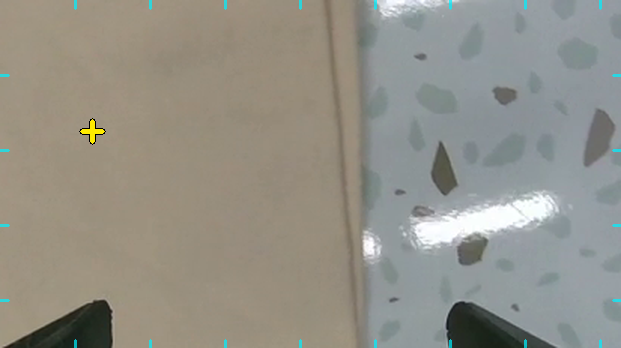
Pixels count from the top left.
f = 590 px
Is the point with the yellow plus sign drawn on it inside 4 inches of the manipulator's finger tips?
No.
